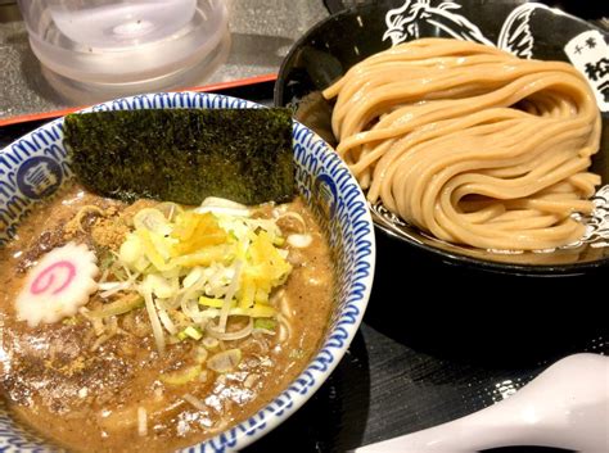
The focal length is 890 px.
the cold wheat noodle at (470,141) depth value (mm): 438
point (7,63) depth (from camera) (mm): 540
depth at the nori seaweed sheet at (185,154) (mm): 383
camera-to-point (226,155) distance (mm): 382
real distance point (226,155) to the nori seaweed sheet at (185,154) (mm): 18
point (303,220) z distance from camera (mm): 380
